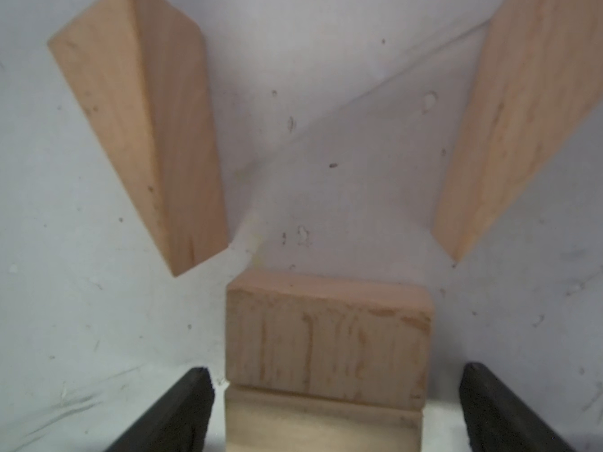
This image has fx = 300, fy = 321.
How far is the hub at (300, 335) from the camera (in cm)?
8.6
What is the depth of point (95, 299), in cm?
11.2
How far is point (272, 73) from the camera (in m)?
0.09
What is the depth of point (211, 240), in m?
0.09
